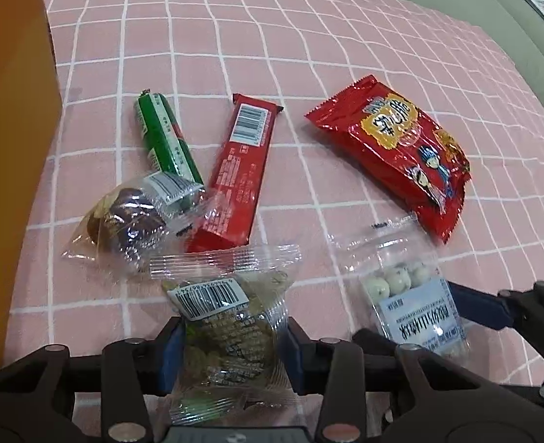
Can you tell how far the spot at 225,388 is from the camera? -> 12.8 centimetres
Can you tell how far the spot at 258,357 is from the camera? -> 12.9 centimetres
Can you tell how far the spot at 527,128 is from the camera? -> 37.6 centimetres
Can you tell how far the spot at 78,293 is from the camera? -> 15.6 centimetres
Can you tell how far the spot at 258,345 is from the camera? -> 12.9 centimetres
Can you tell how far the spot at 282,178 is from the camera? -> 22.3 centimetres
